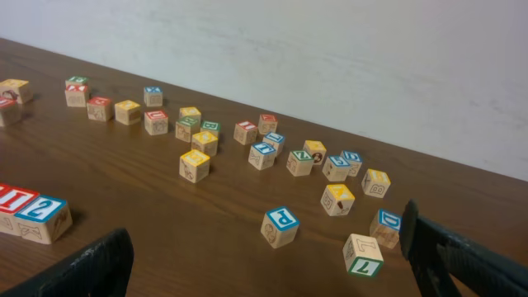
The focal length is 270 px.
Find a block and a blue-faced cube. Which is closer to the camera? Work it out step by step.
Block: pixel (279, 227), depth ~ 28.5 cm
Blue-faced cube: pixel (336, 167), depth ~ 41.5 cm
Comparison: 28.5 < 41.5
Answer: block
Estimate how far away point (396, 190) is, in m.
0.45
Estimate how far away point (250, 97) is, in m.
0.62
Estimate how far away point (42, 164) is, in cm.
33.5
